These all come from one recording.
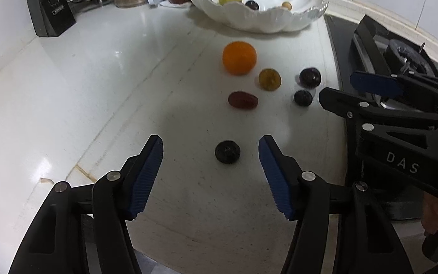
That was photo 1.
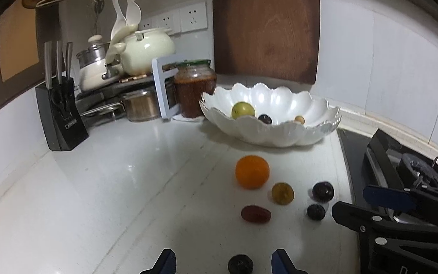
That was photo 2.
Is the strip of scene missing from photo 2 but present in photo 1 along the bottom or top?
Bottom.

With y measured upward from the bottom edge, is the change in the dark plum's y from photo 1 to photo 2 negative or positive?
Negative.

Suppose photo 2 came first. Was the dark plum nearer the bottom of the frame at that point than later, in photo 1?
Yes.

